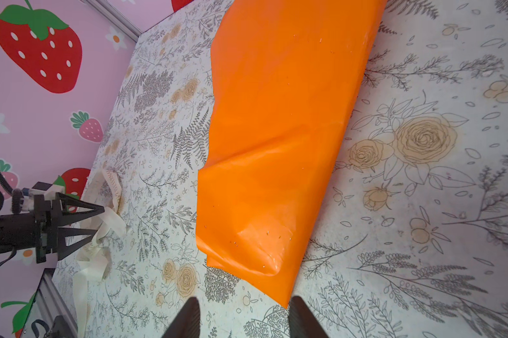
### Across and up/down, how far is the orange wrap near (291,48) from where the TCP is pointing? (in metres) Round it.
Right by 0.05 meters and up by 0.11 meters

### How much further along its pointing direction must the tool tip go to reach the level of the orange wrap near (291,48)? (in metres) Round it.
0.21 meters

